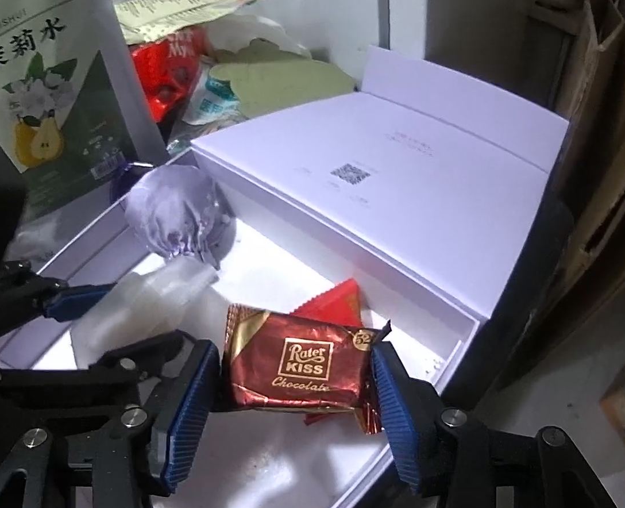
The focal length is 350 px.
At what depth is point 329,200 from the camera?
192mm

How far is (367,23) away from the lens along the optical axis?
315mm

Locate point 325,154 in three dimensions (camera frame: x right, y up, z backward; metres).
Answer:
(0.009, 0.066, -0.230)

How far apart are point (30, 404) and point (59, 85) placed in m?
0.183

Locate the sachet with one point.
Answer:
(152, 293)

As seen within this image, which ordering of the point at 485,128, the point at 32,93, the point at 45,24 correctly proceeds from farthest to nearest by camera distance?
the point at 485,128, the point at 32,93, the point at 45,24

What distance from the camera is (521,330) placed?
199 mm

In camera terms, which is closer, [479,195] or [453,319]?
[453,319]

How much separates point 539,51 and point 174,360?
3.331 feet

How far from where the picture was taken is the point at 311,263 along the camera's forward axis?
22.5 centimetres

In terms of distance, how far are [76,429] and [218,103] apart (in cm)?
29.0

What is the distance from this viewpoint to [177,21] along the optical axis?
27.0cm

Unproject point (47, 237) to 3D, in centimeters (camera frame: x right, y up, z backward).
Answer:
(-20.6, 1.3, -22.0)

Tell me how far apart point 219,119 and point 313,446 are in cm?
26.2

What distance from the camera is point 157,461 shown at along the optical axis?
6.1 cm

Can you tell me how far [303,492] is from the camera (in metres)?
0.151

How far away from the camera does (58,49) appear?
0.472 ft

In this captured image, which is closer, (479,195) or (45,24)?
(45,24)

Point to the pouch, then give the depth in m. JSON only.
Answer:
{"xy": [181, 219], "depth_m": 0.208}

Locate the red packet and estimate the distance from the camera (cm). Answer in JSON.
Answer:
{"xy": [335, 301], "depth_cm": 18.8}
